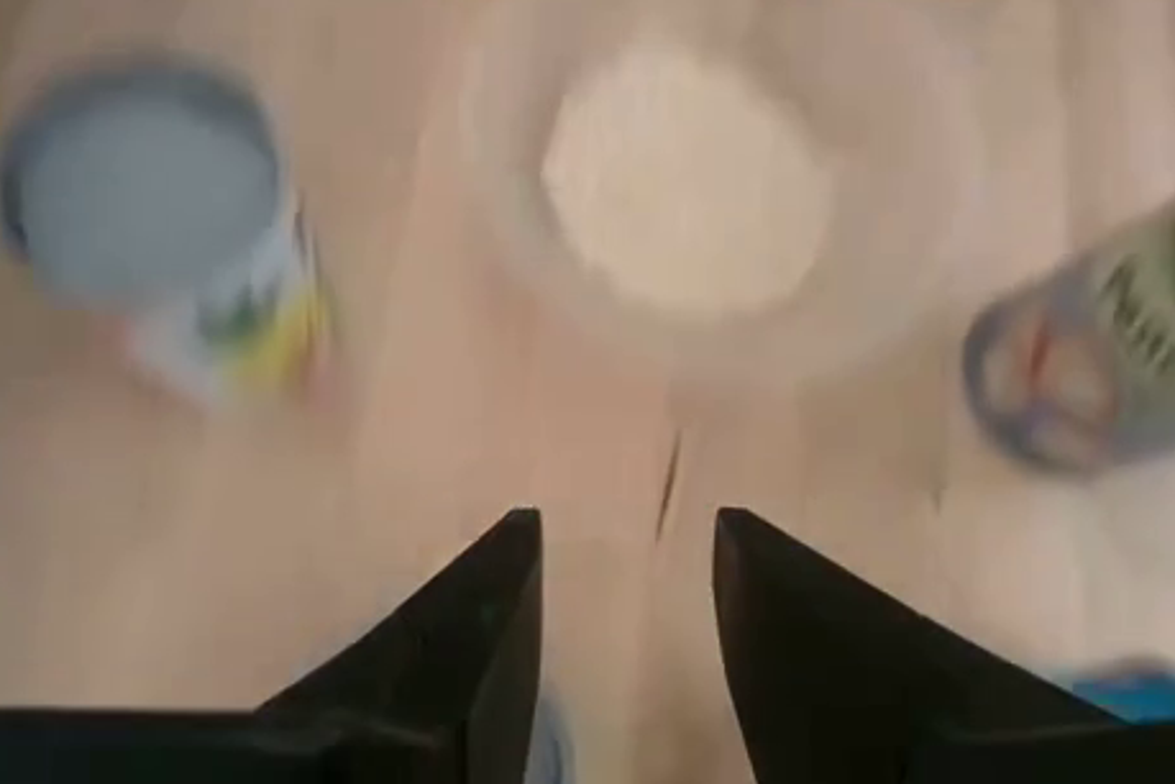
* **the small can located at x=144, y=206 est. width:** 5.5 cm
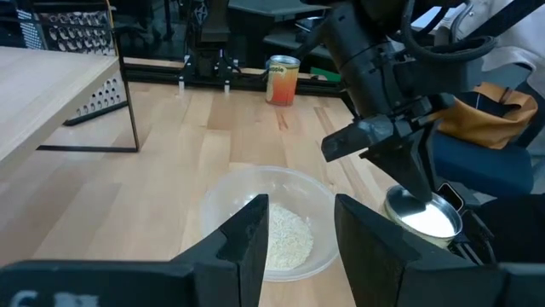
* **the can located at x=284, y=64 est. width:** 6.4 cm
